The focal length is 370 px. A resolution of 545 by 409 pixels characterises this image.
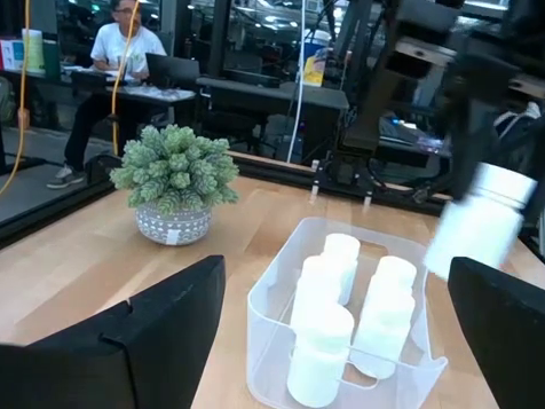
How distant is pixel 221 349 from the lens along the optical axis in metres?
0.321

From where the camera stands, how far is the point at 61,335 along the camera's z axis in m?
0.065

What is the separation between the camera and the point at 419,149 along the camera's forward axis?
1.093 metres

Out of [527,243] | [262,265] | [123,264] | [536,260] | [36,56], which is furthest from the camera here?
[36,56]

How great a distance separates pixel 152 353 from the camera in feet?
0.229

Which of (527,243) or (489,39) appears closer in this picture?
(489,39)

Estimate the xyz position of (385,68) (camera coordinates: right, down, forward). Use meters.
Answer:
(0.074, -0.090, 0.240)

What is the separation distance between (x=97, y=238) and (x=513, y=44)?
1.505 ft

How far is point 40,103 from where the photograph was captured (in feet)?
12.156

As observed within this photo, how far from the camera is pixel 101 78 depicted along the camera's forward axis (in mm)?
1887

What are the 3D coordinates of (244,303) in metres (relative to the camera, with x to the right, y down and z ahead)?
(-0.028, 0.102, 0.387)

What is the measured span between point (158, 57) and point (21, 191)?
1374 millimetres

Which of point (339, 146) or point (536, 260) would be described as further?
point (339, 146)

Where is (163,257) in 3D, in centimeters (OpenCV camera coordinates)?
(-12.9, 6.3, 44.7)

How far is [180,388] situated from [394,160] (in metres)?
1.115

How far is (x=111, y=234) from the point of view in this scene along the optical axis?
1.573 feet

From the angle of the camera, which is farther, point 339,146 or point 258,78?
point 258,78

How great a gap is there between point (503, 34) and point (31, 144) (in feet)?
13.681

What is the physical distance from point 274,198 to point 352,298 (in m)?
0.312

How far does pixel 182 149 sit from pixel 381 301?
0.277m

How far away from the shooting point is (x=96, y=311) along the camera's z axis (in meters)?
0.345

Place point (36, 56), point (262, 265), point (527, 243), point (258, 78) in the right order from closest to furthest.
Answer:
point (262, 265) → point (527, 243) → point (258, 78) → point (36, 56)

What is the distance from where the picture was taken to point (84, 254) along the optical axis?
0.426 meters
